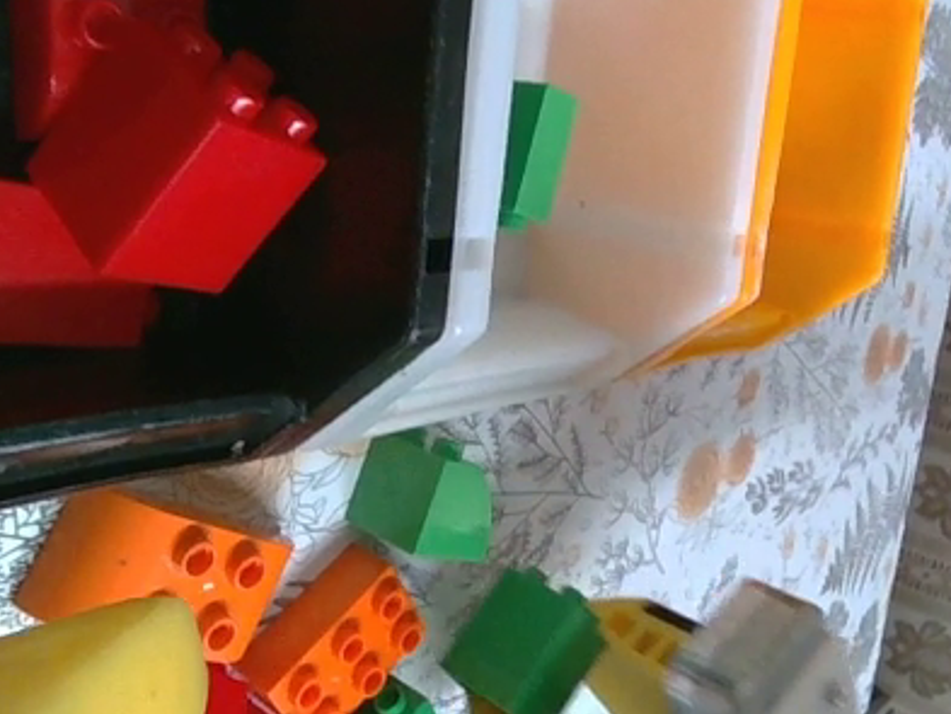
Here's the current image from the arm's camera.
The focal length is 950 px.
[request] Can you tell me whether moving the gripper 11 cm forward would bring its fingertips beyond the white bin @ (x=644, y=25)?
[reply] No.
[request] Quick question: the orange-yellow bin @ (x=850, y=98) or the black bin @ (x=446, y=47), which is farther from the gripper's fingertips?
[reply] The orange-yellow bin.
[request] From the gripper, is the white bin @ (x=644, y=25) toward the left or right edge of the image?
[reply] Right.
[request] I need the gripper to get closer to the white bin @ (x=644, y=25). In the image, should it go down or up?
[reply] Up.
